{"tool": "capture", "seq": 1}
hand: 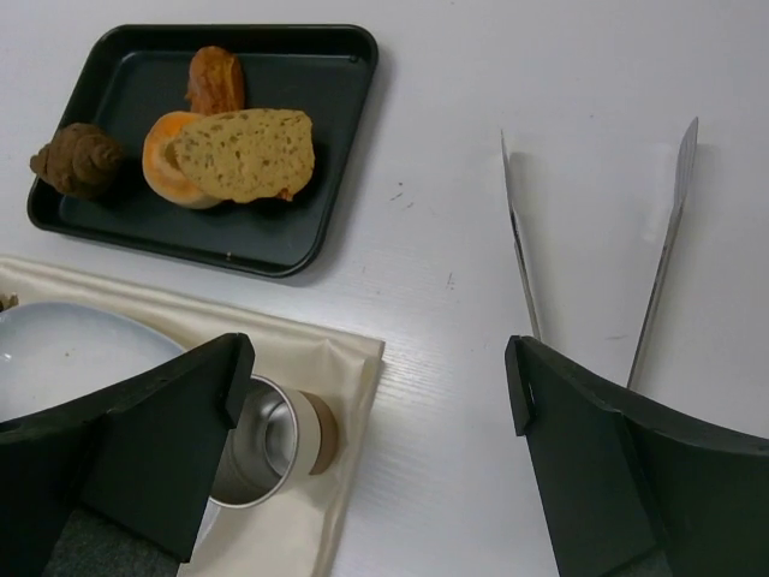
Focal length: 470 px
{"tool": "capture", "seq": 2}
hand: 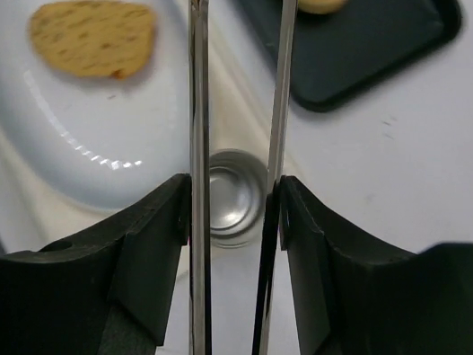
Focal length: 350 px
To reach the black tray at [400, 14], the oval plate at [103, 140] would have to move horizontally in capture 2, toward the right.
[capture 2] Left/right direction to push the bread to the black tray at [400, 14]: right.
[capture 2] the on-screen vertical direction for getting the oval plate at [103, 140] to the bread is up
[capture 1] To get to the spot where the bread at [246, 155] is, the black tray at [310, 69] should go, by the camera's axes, 4 centimetres left, 10 centimetres down and 7 centimetres back.
